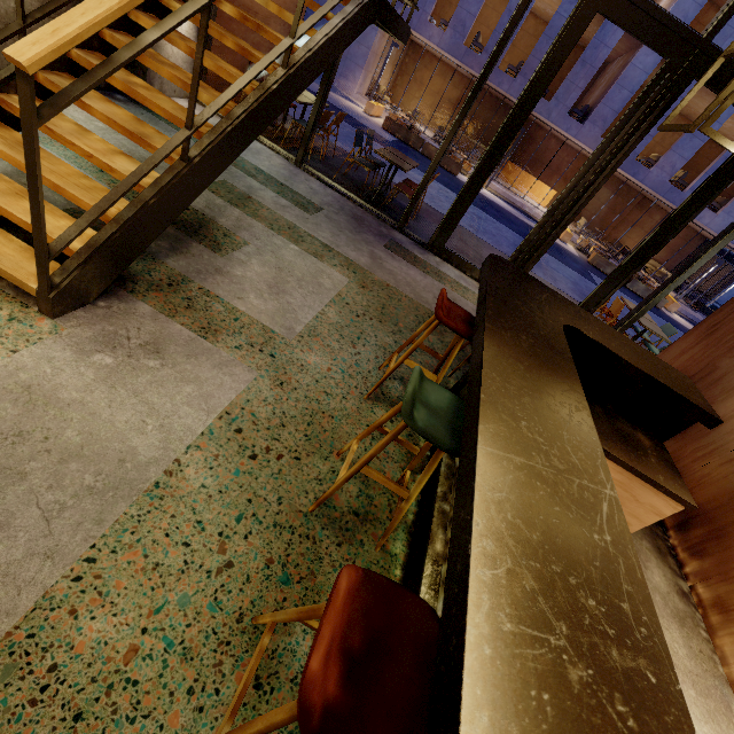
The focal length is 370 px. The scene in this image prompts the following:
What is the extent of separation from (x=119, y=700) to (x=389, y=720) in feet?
3.51

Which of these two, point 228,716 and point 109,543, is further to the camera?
point 109,543

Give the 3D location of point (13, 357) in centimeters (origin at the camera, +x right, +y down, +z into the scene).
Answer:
(-184, -5, 191)

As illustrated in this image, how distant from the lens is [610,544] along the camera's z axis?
3.76 feet

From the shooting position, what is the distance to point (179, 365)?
2.34 meters

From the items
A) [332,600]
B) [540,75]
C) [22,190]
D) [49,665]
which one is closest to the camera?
[332,600]

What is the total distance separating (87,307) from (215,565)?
1.79 m

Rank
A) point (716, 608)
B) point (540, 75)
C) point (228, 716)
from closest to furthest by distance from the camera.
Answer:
point (228, 716) < point (716, 608) < point (540, 75)

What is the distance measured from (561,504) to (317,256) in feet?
12.2

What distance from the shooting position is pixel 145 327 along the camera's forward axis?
2.42m

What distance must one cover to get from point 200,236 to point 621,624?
3.83 metres

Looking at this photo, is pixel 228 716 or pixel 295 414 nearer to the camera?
pixel 228 716

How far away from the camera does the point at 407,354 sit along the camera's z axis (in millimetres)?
2668

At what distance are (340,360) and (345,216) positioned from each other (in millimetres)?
3334

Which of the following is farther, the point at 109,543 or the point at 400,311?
the point at 400,311

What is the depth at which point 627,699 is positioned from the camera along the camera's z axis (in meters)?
0.81

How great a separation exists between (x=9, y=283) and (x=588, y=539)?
10.4 feet

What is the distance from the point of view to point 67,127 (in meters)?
2.43

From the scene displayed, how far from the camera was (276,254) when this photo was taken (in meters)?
3.86

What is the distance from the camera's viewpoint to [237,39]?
298 cm

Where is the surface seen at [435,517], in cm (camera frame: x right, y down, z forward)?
(40, 89, 215)

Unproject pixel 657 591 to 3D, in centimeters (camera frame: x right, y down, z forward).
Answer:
(233, 180, 294)

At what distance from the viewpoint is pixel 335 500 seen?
2.19m
